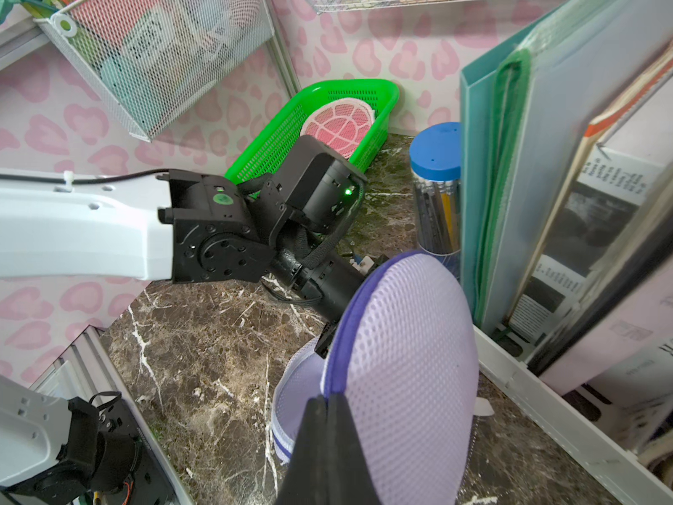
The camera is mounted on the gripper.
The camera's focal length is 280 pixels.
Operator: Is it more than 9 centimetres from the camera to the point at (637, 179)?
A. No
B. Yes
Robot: B. Yes
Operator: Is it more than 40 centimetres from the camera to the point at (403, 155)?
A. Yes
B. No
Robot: A. Yes
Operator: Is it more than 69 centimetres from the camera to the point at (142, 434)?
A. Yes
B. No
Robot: B. No
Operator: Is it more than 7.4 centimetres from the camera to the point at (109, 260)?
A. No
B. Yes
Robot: B. Yes
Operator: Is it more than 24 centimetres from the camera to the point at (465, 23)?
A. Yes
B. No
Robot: A. Yes
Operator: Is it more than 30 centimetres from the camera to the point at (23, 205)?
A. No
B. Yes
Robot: A. No
